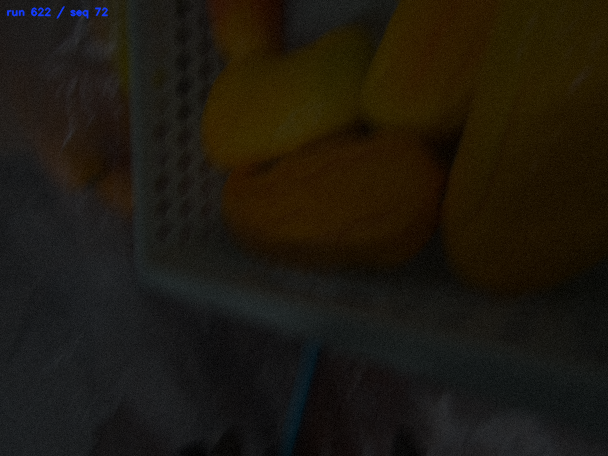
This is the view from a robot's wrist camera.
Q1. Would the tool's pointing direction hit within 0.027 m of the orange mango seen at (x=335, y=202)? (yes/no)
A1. no

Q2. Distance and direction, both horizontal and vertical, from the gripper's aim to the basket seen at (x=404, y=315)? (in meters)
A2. right by 0.027 m, up by 0.035 m

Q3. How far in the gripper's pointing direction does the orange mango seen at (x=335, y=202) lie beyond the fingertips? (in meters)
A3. 0.056 m

